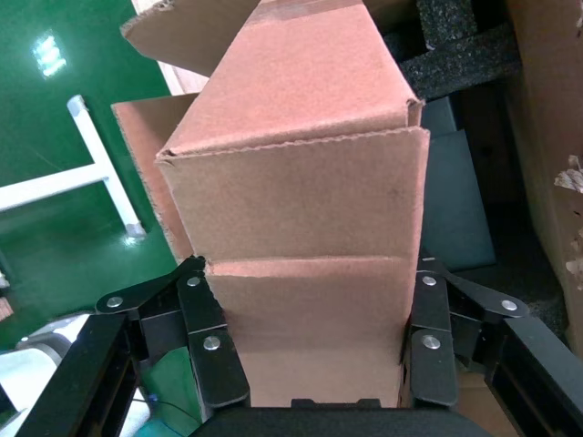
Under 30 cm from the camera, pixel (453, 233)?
No

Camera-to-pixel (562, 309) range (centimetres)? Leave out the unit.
38.8

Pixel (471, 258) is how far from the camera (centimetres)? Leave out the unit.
49.5

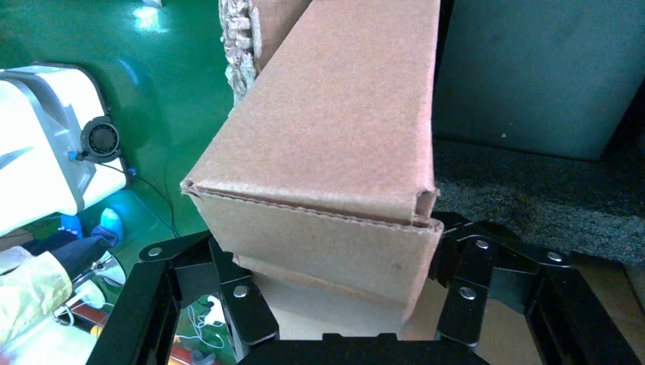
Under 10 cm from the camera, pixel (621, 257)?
No

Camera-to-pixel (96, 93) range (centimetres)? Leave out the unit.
147.4

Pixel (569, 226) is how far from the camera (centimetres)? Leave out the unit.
26.8

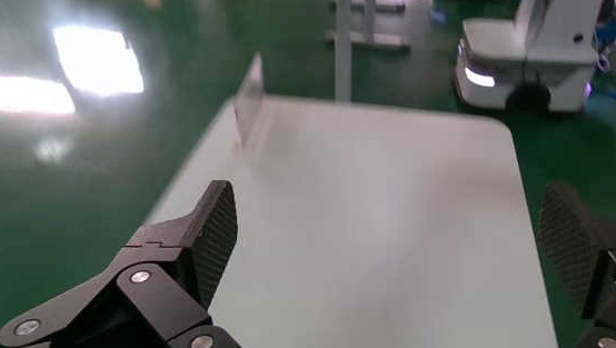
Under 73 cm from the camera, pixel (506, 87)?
No

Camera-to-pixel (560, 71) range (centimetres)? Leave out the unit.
150.7

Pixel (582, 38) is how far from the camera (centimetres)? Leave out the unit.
145.6

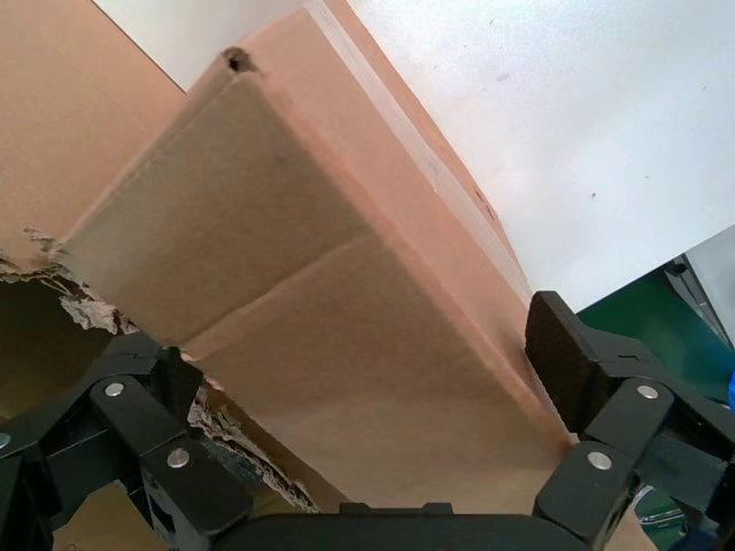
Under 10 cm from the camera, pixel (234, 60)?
Yes

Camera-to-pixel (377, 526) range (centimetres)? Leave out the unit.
7.1

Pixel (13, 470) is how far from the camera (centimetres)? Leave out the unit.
8.1

